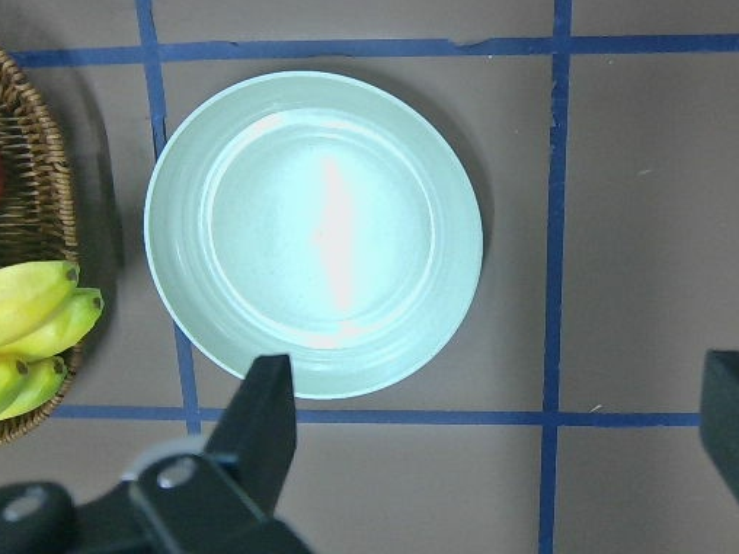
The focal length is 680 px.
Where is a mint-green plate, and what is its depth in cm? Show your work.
Pixel: (314, 223)
Edge pixels: (152, 179), (475, 287)
Apparent span = √((475 − 152)² + (287 − 179)²) = 341 px
Physical span ≈ 19.8 cm
Depth = focal length × physical span ÷ apparent span = 680 × 19.8 ÷ 341 = 39.5 cm
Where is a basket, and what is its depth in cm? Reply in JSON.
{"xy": [31, 227], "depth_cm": 42.4}
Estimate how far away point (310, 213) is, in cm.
41.4
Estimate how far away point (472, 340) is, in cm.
43.6
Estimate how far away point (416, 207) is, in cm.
40.8
